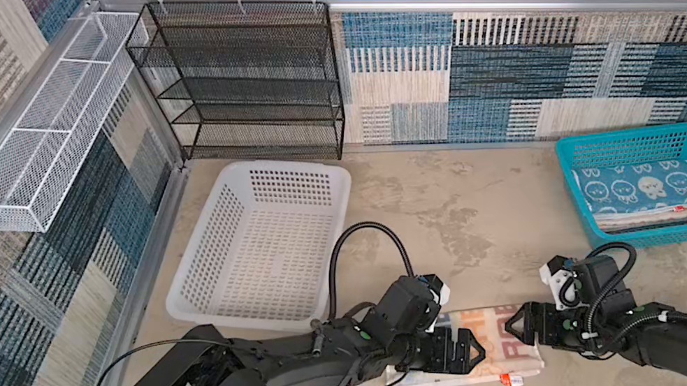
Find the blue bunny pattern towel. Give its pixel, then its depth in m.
(650, 190), 1.099 m
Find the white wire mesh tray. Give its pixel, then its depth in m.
(88, 75), 0.871 m
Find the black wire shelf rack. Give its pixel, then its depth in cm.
(233, 79), 111.9 cm
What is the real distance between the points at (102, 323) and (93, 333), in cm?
2.8
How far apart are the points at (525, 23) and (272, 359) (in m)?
0.798
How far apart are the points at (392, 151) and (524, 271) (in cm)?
43.0
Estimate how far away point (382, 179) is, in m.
1.165
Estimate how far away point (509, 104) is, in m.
1.183
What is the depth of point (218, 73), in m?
1.106
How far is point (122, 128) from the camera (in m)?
1.047
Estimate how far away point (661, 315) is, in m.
0.635
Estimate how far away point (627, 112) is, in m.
1.206
